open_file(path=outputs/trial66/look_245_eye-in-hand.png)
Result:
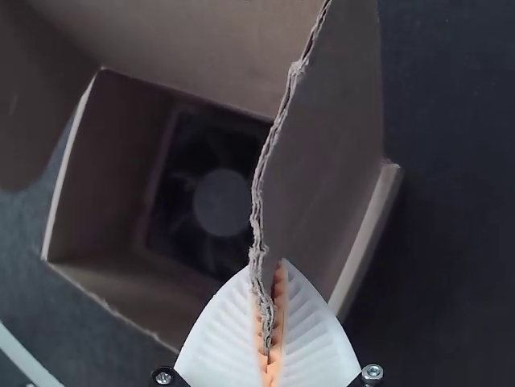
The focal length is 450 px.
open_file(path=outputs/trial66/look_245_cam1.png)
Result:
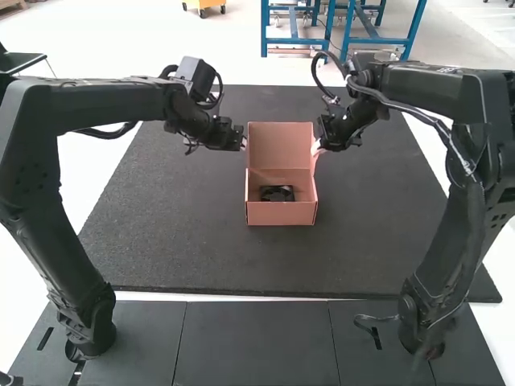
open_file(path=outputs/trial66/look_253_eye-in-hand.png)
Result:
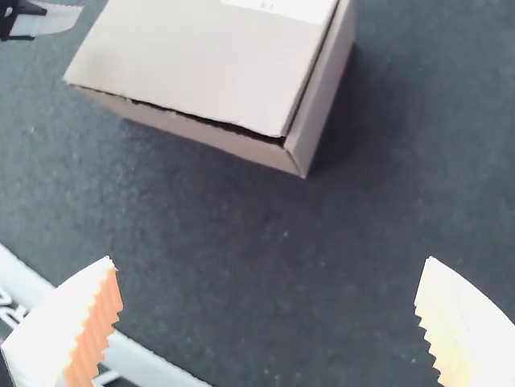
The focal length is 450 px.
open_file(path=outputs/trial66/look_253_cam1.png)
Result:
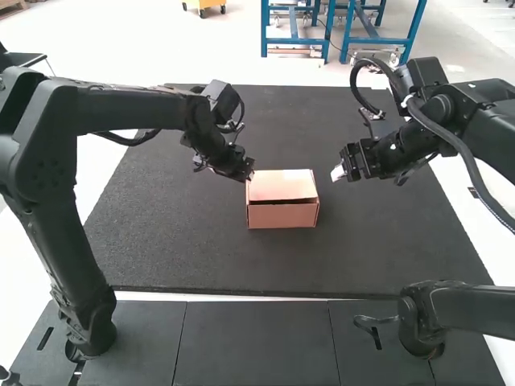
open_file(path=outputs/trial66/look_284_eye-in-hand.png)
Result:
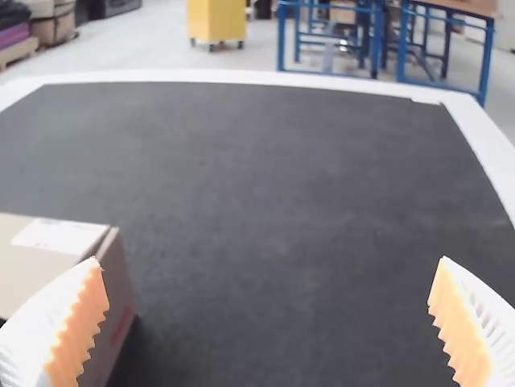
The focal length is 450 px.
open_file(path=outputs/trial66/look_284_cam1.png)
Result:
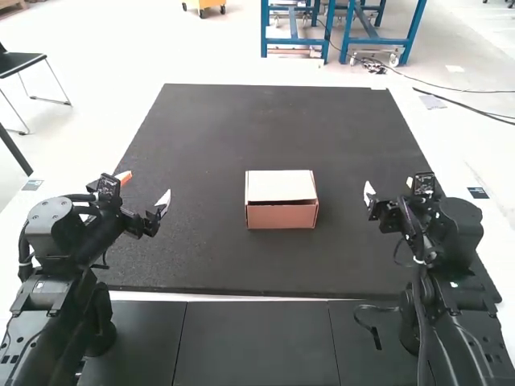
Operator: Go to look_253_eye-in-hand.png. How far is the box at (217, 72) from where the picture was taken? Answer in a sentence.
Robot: The box at (217, 72) sits about 26 centimetres away.
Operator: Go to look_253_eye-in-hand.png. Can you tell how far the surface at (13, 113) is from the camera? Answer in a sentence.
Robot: The surface at (13, 113) sits about 40 centimetres away.
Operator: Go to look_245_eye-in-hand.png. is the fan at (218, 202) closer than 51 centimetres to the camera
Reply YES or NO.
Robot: YES.
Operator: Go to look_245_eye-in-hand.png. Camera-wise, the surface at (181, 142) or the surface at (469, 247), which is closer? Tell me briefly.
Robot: The surface at (469, 247), by the look of it.
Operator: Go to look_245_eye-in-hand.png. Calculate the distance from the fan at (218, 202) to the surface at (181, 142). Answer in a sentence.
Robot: My estimate is 5 centimetres.
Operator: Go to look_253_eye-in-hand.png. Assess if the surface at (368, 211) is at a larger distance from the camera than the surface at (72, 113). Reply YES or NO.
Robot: NO.
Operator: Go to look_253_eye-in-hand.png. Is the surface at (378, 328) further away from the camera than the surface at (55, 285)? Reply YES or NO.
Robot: NO.
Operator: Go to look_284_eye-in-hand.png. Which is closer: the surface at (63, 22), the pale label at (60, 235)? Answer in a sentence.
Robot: That's the pale label at (60, 235).
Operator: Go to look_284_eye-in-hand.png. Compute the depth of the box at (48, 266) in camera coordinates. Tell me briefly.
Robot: 26 centimetres or so.
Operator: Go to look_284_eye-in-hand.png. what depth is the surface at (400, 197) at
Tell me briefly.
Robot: Maybe 53 centimetres.
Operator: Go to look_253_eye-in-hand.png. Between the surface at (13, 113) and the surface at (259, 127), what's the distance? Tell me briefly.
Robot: About 31 centimetres.
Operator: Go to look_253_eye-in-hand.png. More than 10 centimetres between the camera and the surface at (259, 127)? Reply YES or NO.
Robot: YES.
